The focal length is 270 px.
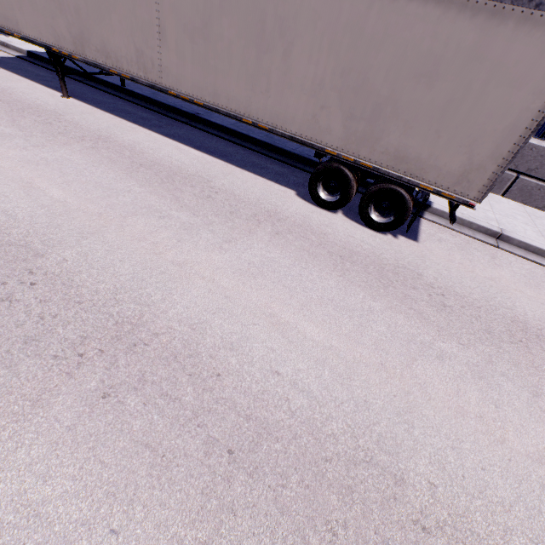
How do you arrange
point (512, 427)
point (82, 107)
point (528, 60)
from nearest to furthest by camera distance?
1. point (512, 427)
2. point (528, 60)
3. point (82, 107)

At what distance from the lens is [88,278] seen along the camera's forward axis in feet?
11.7

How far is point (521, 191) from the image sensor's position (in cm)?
949

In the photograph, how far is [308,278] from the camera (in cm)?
451

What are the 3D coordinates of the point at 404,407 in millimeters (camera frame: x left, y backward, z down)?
(-1527, -3143, 1557)

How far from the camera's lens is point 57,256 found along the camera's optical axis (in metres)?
3.73

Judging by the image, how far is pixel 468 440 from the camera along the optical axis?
3004 mm

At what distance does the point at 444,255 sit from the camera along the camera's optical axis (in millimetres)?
6113

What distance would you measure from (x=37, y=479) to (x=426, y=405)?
3771 millimetres

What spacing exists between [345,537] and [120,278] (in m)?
3.65

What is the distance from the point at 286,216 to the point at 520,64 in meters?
4.27

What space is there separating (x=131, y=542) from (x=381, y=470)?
215 centimetres

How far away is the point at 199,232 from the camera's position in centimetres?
484

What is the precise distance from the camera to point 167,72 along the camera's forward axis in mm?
6527

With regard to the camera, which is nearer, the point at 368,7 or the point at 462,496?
the point at 462,496

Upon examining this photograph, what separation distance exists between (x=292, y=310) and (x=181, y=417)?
1.94 m

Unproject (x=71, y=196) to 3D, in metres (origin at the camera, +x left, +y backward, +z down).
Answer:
(3.56, -4.84, -1.35)

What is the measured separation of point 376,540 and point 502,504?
4.62ft

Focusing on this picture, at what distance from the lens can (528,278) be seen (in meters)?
6.16

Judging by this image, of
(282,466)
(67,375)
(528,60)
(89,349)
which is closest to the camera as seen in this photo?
(282,466)

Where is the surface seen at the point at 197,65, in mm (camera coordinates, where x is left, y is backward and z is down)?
(1669, -6105, -4646)

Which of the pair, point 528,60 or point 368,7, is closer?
point 528,60

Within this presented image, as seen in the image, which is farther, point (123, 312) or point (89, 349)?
point (123, 312)
